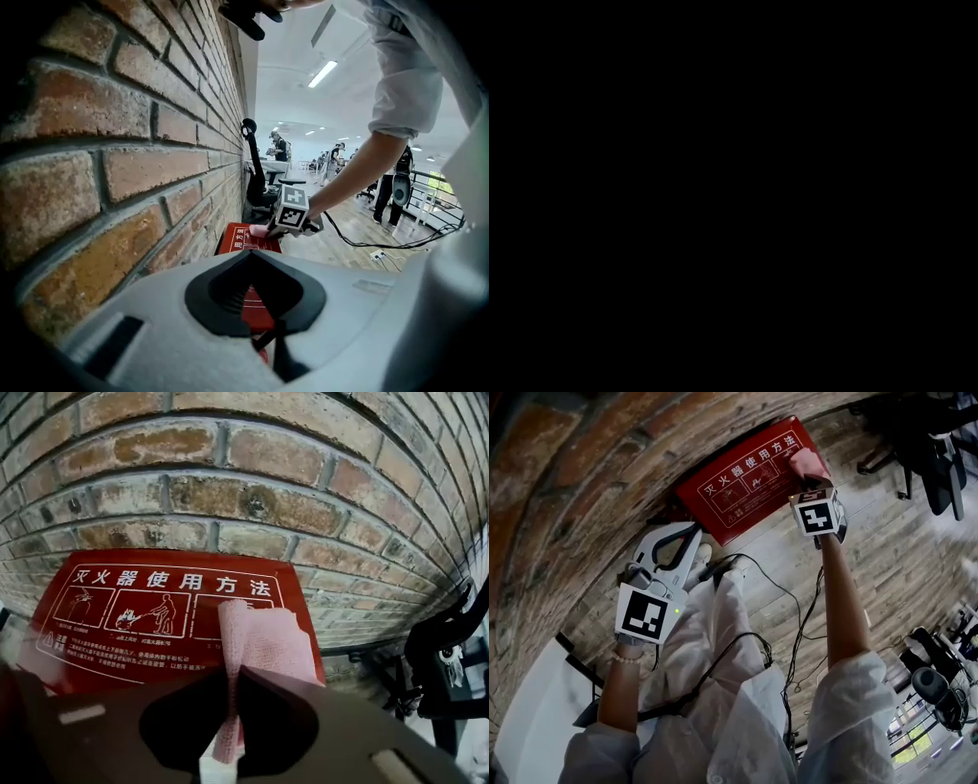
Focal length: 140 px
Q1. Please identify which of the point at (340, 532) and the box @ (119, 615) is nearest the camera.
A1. the box @ (119, 615)

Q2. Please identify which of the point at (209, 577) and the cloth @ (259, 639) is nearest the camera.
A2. the cloth @ (259, 639)

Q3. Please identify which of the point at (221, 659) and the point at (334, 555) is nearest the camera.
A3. the point at (221, 659)

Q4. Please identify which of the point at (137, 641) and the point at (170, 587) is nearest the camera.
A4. the point at (137, 641)

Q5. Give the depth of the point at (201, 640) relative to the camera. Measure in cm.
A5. 11.7 centimeters

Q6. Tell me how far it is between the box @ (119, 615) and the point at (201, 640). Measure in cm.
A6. 8.7 centimeters

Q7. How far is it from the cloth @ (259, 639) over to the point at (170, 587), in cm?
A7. 10.7 centimeters

